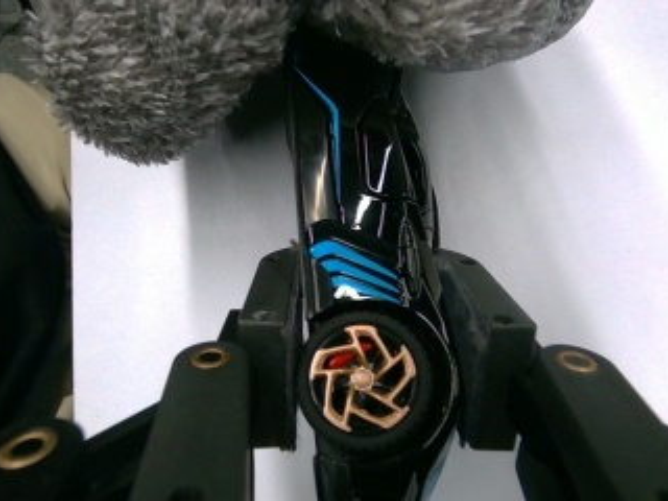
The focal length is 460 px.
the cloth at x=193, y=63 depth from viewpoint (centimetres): 9.6
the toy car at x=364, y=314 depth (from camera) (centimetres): 7.3
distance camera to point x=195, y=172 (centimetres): 16.4
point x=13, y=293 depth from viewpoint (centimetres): 22.2
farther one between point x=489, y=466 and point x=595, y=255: point x=595, y=255
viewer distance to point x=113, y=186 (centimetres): 16.1
